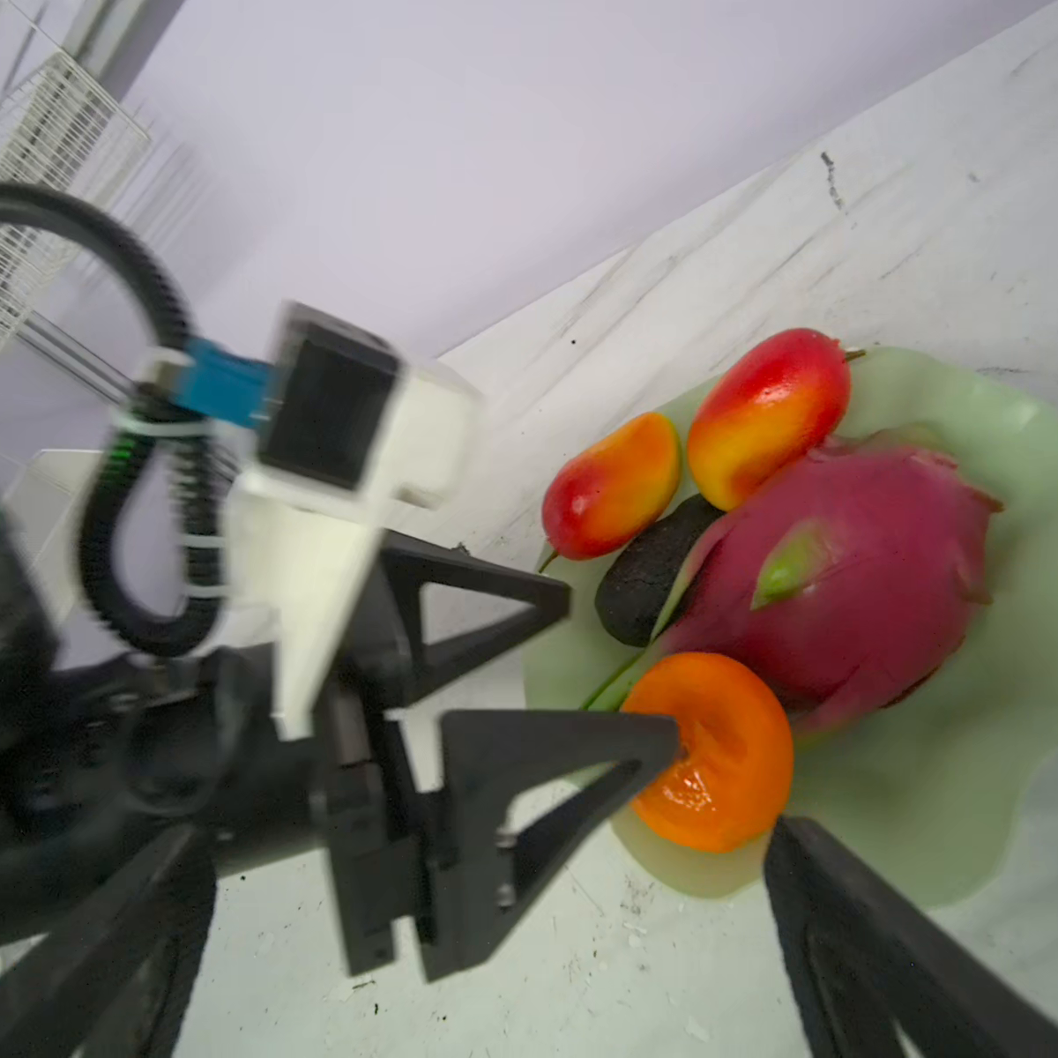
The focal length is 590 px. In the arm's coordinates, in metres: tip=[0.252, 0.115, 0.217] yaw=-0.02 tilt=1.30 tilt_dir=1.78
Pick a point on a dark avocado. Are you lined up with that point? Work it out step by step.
Dark avocado: at (637, 582)
Spot straight below the gripper: (845, 986)
Offset right in the image ≈ -0.023 m
Offset up in the image ≈ 0.146 m
Image right, in the arm's axes = (cos(yaw), sin(yaw)) = (cos(-0.02), sin(-0.02)) = (1.000, -0.020)
Image up, in the arm's axes = (-sin(yaw), cos(yaw)) = (0.020, 1.000)
Move = offset right × image right + offset up × image up = -0.023 × (1.000, -0.020) + 0.146 × (0.020, 1.000) = (-0.020, 0.146) m
New position = tip + move = (0.252, 0.115) + (-0.020, 0.146) = (0.232, 0.261) m
Length of the move = √((-0.020)² + 0.146²) = 0.147 m
Lined up (within 0.02 m)? 0.147 ≥ 0.02, so no
